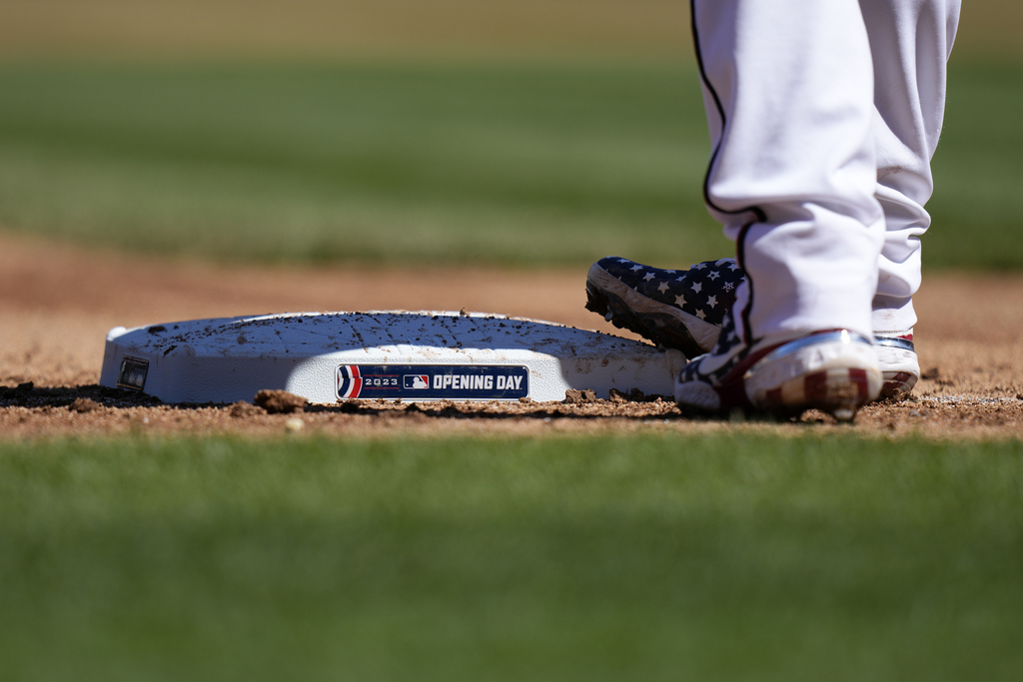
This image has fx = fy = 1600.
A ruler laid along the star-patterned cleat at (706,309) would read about 0.28 metres.
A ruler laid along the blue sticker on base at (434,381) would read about 0.15 metres.
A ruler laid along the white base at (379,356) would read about 0.47 metres.
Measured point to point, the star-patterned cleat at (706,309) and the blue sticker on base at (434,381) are 0.23 metres apart.
